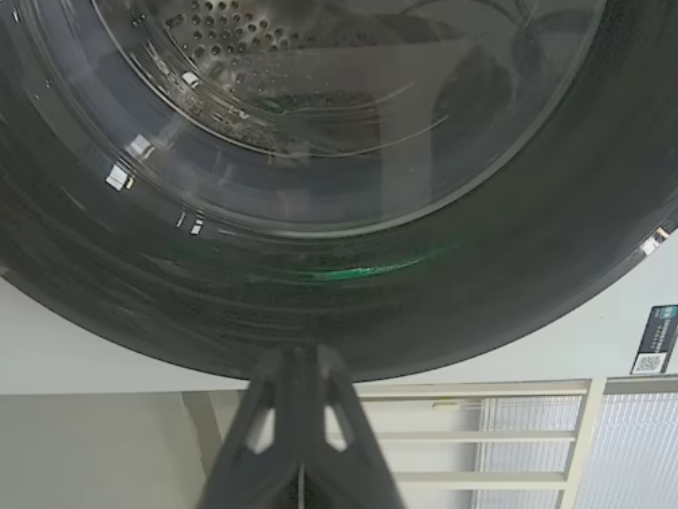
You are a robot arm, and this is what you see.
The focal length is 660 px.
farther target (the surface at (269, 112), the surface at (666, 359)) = The surface at (666, 359)
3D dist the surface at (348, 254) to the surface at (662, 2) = 203 mm
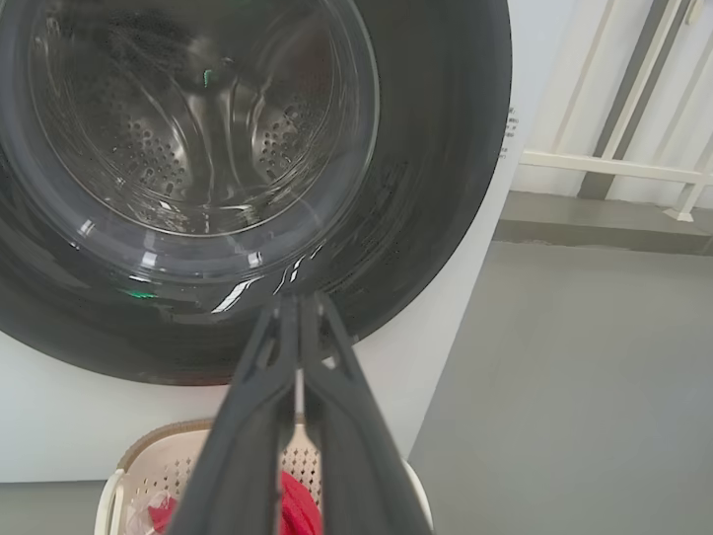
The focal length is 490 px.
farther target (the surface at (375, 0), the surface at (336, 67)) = The surface at (336, 67)
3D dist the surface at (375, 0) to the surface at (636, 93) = 1434 mm
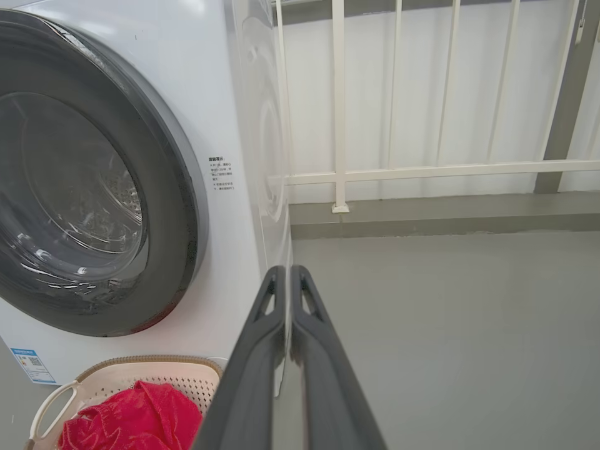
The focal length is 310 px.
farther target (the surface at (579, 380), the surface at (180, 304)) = The surface at (579, 380)
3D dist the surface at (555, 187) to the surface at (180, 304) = 1522 mm
